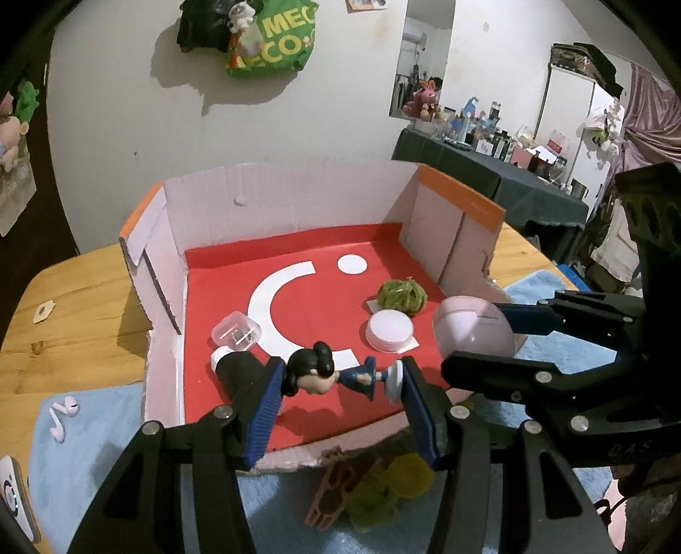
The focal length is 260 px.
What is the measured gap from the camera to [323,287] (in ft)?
0.854

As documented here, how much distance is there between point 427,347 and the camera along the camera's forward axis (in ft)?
0.693

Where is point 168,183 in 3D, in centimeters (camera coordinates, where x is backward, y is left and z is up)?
(-18.5, 15.8, 10.3)

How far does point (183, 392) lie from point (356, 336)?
0.487 ft

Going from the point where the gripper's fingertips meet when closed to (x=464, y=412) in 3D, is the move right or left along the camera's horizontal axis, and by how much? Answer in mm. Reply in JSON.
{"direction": "right", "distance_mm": 41}

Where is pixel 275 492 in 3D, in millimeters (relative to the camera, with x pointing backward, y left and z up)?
(-125, 41, -122)

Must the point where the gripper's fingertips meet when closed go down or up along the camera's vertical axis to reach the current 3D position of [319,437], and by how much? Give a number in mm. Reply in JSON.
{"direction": "down", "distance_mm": 56}

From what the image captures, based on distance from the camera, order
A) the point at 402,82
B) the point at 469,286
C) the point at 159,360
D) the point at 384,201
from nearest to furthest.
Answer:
the point at 159,360 < the point at 469,286 < the point at 384,201 < the point at 402,82

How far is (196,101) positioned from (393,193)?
3.516ft

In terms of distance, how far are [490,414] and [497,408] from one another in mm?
11

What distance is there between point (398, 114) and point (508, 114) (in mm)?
856

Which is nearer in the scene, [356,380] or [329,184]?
[356,380]

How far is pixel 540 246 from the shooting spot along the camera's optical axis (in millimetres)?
1389

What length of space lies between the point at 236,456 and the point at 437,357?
181 mm

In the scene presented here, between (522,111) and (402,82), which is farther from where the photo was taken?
(522,111)

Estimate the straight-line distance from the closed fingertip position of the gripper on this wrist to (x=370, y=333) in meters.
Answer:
0.083

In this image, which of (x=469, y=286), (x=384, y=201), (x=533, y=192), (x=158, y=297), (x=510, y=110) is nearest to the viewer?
(x=158, y=297)

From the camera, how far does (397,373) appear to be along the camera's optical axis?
105 millimetres

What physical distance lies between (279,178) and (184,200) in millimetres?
96

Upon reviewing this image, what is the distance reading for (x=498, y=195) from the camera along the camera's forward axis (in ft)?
2.474

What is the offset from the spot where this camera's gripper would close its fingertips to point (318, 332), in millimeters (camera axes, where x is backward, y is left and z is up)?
(-88, 19, 4)

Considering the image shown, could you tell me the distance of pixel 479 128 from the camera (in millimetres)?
1054

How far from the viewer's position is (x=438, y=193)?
0.252 m

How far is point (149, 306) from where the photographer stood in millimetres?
147

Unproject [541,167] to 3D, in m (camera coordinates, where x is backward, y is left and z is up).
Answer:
(-1.108, -1.227, 0.785)

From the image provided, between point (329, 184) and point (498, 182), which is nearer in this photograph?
point (329, 184)

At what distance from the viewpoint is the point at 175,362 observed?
0.173 metres
